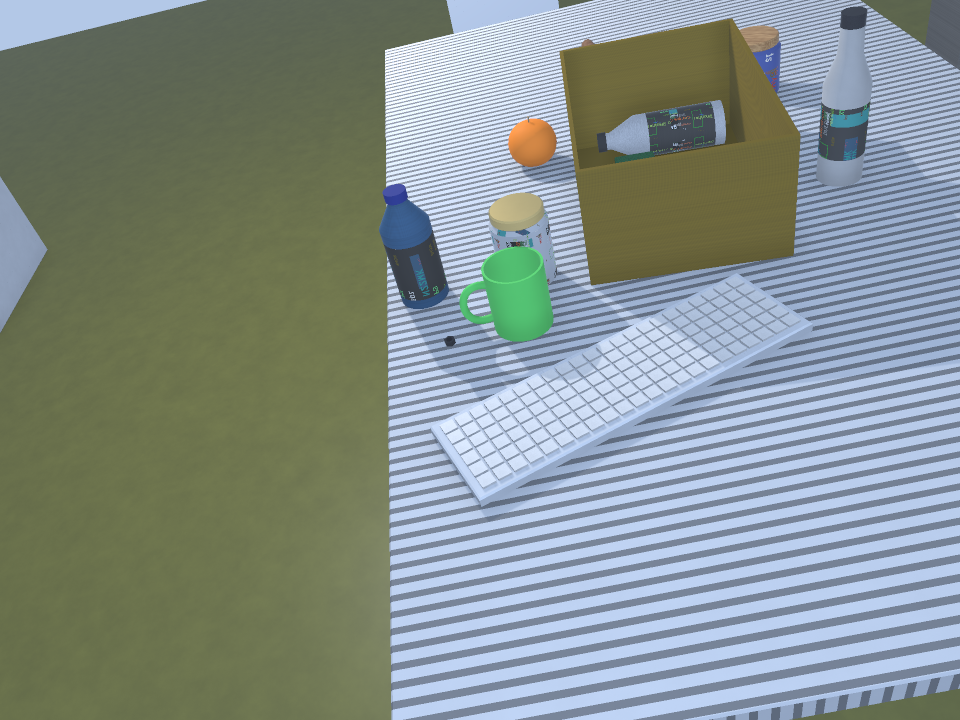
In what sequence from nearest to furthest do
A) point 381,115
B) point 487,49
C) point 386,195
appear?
point 386,195 → point 487,49 → point 381,115

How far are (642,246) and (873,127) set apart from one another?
1.575ft

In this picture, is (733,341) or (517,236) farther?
(517,236)

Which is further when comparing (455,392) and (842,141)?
(842,141)

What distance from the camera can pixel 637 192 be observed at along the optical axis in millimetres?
1005

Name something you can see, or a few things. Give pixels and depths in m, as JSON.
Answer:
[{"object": "bottle", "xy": [845, 105], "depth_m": 1.076}, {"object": "mug", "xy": [515, 300], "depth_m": 0.998}]

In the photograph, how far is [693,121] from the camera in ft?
4.121

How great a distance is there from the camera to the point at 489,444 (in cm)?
89.7

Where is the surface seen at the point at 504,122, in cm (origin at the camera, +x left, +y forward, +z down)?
(-4.5, 151.3, -43.4)

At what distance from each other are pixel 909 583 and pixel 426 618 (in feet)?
1.390

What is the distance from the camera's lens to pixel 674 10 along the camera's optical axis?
174.9 centimetres

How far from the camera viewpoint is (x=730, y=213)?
1022 millimetres

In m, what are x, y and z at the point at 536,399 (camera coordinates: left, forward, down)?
(-0.064, 0.934, 0.045)

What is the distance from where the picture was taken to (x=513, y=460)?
87.3 centimetres

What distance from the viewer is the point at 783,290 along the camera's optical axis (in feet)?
3.329

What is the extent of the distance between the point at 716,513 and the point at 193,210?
8.923 feet

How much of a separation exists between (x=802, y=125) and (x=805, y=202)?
0.222m

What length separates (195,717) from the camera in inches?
60.10
